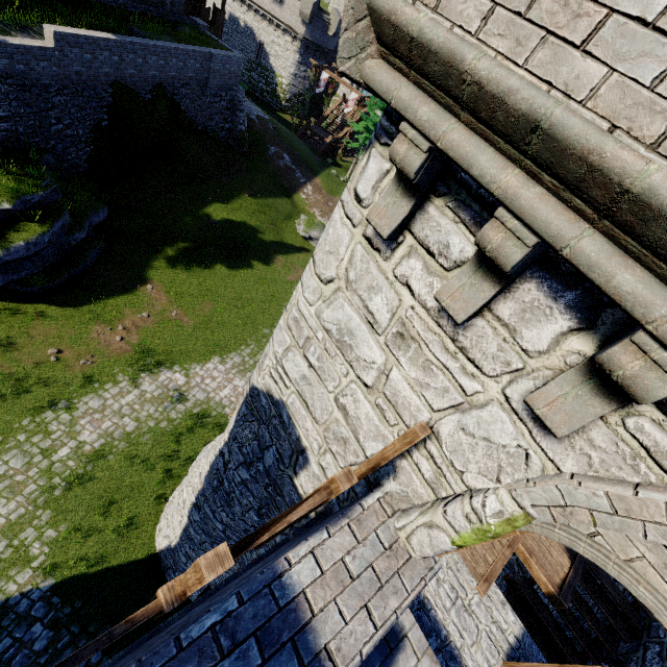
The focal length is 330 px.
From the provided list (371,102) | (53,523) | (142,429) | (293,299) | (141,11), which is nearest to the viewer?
(293,299)

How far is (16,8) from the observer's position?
1429 centimetres

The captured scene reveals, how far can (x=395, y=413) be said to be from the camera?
11.5 ft

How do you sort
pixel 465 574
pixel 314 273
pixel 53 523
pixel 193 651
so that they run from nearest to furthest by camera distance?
pixel 193 651, pixel 314 273, pixel 465 574, pixel 53 523

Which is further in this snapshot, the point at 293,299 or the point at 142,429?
the point at 142,429

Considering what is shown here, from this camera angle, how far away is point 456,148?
2.12m

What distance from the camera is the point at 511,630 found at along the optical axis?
4.94m

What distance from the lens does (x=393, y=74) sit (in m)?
2.41

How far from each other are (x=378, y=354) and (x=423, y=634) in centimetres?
389

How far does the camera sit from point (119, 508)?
11.4m

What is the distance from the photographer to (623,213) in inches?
62.2

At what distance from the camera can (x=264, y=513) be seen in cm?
657

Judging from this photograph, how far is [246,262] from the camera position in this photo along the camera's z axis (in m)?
22.3

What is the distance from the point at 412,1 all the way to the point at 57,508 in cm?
1491

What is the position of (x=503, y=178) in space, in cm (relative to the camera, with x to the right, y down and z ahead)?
(100, -91, 197)

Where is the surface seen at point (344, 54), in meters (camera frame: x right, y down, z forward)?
(0.08, -2.10, 2.52)

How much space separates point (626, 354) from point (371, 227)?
7.41 feet

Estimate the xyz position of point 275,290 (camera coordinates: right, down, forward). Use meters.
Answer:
(-3.78, -2.83, 21.81)

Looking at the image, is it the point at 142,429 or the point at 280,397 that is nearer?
the point at 280,397

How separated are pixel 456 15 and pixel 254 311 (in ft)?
61.5

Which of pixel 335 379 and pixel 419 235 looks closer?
pixel 419 235

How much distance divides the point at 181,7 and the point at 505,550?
3405cm

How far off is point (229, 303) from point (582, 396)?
19.0 m
